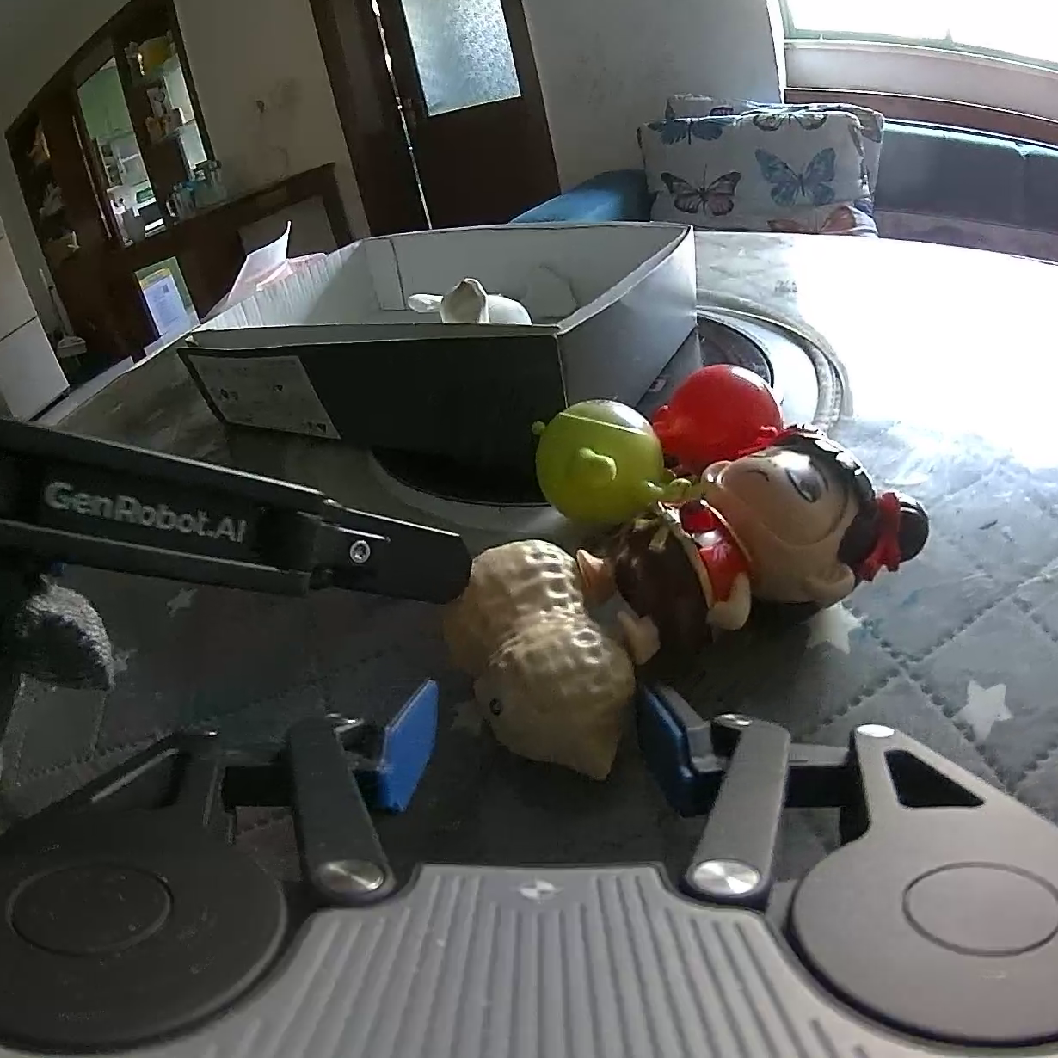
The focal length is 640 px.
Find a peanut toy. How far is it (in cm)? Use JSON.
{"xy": [546, 655], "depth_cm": 13.5}
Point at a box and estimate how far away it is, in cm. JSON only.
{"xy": [452, 371], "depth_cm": 26.4}
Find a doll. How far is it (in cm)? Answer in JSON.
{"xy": [778, 534], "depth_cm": 16.5}
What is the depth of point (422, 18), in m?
1.928
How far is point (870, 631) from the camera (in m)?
0.181
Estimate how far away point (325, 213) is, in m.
2.239
